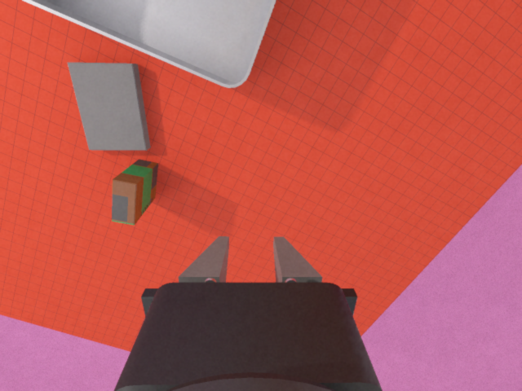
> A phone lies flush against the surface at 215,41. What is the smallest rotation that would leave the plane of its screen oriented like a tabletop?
Roughly 0 degrees
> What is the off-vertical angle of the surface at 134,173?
Roughly 0 degrees
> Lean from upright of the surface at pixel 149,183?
Roughly 0 degrees
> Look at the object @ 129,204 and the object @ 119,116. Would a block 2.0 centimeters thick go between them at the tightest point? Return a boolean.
False
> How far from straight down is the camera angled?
Roughly 24 degrees
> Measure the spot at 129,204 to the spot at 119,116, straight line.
Roughly 9.6 centimeters
